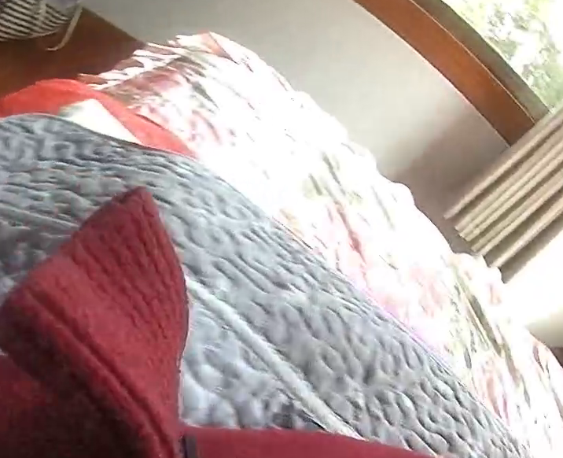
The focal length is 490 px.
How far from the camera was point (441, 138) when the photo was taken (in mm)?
1710

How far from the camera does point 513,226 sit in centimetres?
159.9

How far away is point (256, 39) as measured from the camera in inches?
67.92

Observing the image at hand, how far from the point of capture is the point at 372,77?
66.44 inches

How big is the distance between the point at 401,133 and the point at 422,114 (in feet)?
0.36

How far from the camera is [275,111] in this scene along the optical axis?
111.2cm

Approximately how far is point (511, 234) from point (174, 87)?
1283 millimetres

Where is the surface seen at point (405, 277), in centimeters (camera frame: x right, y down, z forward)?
(27.2, 9.5, 102.9)

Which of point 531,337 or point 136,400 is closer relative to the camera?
point 136,400

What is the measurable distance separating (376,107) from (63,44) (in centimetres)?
121.9

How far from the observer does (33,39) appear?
164.4cm

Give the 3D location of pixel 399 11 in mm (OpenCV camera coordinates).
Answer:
(459, -784, 1587)

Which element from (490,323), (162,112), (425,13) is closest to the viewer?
(162,112)

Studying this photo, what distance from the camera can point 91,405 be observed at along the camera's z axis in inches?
3.13

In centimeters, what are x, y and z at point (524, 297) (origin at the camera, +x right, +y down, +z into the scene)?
(98.1, 21.4, 174.7)

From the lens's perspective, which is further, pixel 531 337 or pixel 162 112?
pixel 531 337

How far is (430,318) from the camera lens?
3.287 ft

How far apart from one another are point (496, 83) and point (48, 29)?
66.07 inches

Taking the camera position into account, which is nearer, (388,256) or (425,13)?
(388,256)

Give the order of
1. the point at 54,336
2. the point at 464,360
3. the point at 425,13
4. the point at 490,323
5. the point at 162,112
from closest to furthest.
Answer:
the point at 54,336 < the point at 162,112 < the point at 464,360 < the point at 490,323 < the point at 425,13

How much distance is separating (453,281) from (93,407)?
1205mm

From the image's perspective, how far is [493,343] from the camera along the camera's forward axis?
3.703ft

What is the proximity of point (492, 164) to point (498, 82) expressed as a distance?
1.007 ft
